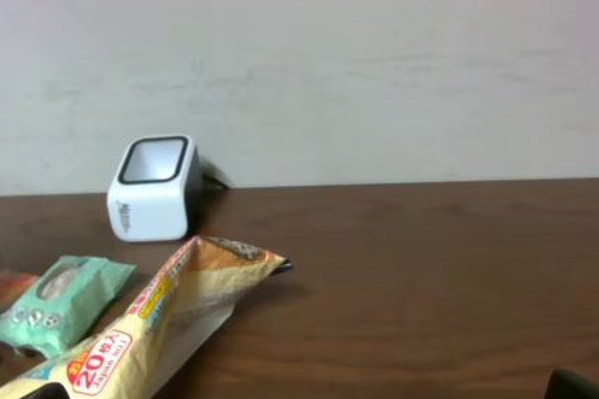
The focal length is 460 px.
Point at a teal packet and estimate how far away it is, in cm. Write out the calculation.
Position in the image: (50, 317)
Endpoints: (16, 347), (111, 261)
Size in the image = √((111 - 16)² + (347 - 261)²) = 128 px
Actual size ≈ 10.2 cm
Distance = focal length × actual size / size in the image = 460 × 10.2 / 128 = 36.7 cm
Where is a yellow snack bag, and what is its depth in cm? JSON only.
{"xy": [119, 367], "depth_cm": 24.8}
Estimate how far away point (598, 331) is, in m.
0.34
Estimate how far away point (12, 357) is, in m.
0.37
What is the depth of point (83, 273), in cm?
39.5
